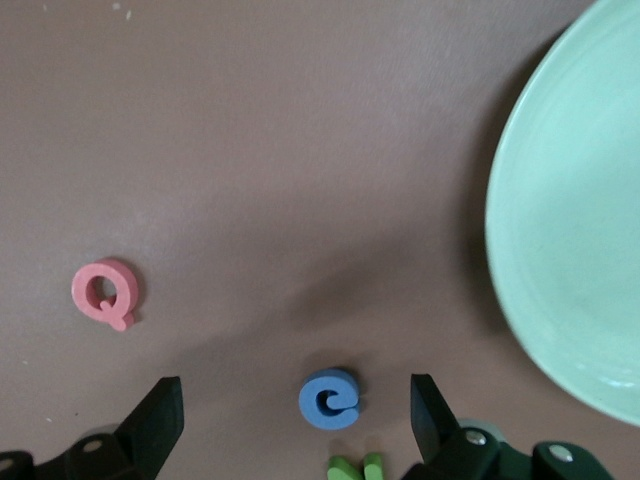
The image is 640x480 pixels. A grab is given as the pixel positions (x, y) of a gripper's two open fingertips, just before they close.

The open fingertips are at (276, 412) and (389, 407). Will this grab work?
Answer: Yes

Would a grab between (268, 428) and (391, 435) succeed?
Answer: No

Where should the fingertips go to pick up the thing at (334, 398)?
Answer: [[281, 389], [380, 405]]

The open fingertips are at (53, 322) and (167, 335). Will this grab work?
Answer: No

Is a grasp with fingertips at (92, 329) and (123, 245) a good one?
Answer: Yes

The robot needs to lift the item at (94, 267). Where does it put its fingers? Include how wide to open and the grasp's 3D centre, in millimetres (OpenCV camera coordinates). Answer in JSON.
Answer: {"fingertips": [[80, 244], [139, 344]], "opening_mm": 61, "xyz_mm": [-113, 29, 206]}

